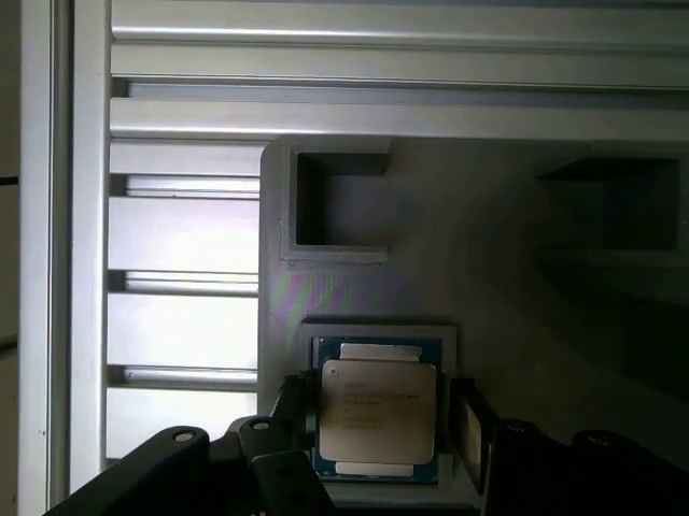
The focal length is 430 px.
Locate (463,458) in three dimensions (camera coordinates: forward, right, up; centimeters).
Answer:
(13.6, 3.8, -6.3)

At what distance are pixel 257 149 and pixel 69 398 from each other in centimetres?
13.1

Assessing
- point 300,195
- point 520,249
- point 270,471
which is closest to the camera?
point 270,471

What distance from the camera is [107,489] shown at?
0.078 m

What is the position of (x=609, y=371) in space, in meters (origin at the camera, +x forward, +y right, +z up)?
(0.166, 0.104, -0.043)

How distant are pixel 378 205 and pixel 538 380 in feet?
0.306

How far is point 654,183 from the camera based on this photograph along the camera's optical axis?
0.137 meters

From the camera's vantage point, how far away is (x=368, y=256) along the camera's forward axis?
0.419ft

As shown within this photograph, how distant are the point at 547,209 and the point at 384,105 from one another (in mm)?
76

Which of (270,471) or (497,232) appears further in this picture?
(497,232)

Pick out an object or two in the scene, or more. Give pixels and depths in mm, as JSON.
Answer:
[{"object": "grey tray", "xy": [355, 280], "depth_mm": 166}, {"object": "cpu", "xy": [377, 413], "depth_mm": 154}]

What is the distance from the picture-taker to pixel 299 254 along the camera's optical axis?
5.03 inches

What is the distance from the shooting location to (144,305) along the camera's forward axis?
174 millimetres

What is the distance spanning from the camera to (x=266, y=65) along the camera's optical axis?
0.170 metres

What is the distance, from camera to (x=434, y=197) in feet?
0.543

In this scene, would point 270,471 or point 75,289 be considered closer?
point 270,471

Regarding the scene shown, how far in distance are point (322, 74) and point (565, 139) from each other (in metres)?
0.101

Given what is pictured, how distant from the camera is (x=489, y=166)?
0.166 meters
